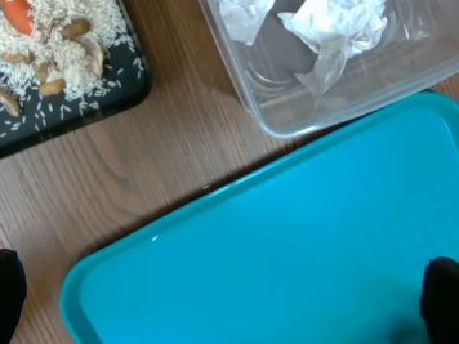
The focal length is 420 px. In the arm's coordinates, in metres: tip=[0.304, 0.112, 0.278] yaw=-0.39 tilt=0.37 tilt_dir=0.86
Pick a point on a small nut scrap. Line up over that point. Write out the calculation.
Small nut scrap: pixel (0, 94)
Going straight down, the gripper lands at: (186, 130)
Offset right in the image ≈ -0.156 m
Offset up in the image ≈ 0.031 m
Image right, in the arm's axes = (cos(yaw), sin(yaw)) = (cos(-0.39), sin(-0.39)) = (0.925, -0.380)
Image up, in the arm's axes = (-sin(yaw), cos(yaw)) = (0.380, 0.925)
Move = offset right · image right + offset up · image up = -0.156 · (0.925, -0.380) + 0.031 · (0.380, 0.925) = (-0.133, 0.088) m
Target = tip + move = (0.304, 0.112) + (-0.133, 0.088) = (0.171, 0.200) m
Length of the move = √((-0.133)² + 0.088²) = 0.159 m
Lined up before the move (within 0.02 m)? 0.159 ≥ 0.02, so no
